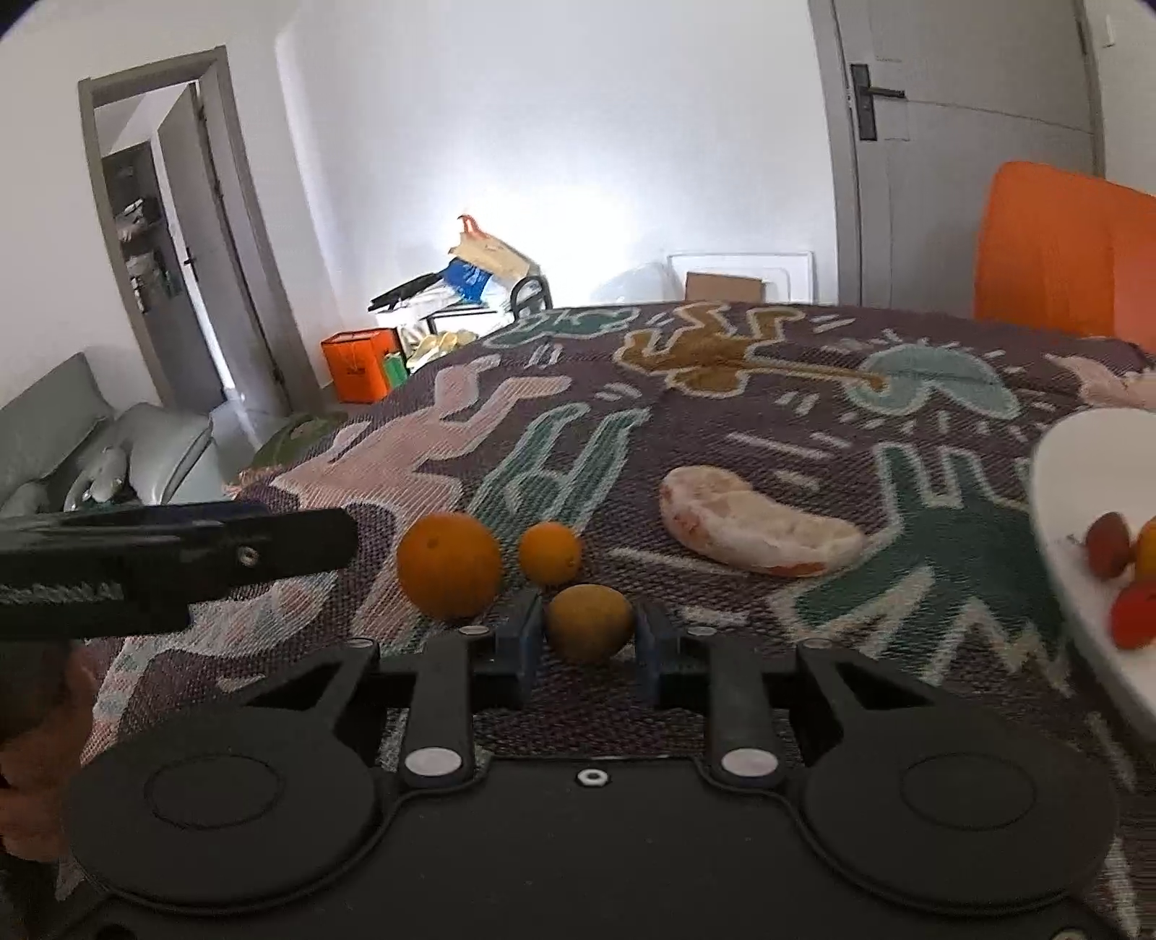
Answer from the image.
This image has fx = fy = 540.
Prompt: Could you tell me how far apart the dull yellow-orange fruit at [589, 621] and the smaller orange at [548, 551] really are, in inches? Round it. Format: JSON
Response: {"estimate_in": 3}

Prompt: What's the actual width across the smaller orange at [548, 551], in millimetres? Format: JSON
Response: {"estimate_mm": 24}

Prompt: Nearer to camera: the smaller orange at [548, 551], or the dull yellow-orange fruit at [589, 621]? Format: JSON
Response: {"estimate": "dull yellow-orange fruit"}

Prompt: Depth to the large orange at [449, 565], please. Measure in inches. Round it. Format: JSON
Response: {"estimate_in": 7}

